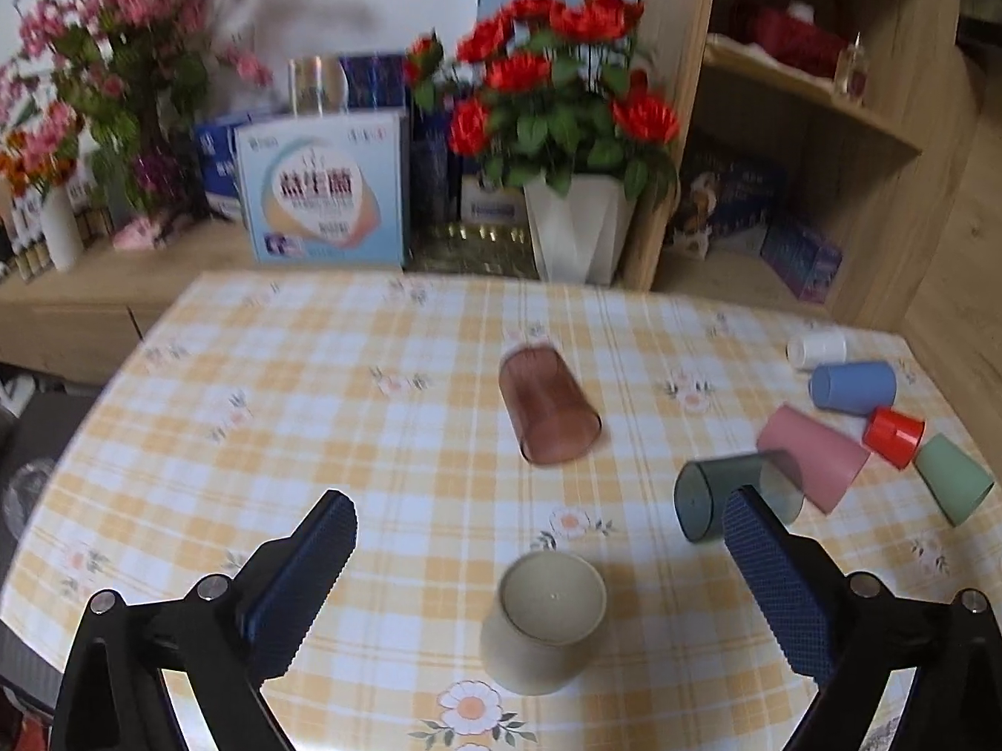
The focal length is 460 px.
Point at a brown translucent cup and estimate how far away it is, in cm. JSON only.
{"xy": [554, 421], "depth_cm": 35.2}
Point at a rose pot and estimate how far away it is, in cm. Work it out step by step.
Position in the image: (578, 233)
Opposite edges: (530, 230), (627, 230)
Size in the image = 627 - 530 = 97 px
Real size: about 13.3 cm
Depth = focal length * real size / size in the image = 460 * 13.3 / 97 = 63.1 cm
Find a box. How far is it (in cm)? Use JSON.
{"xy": [323, 187], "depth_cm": 59.6}
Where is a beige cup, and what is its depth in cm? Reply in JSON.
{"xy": [546, 618], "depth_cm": 18.8}
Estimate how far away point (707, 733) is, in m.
0.212
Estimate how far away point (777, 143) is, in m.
0.785
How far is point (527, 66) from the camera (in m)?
0.392
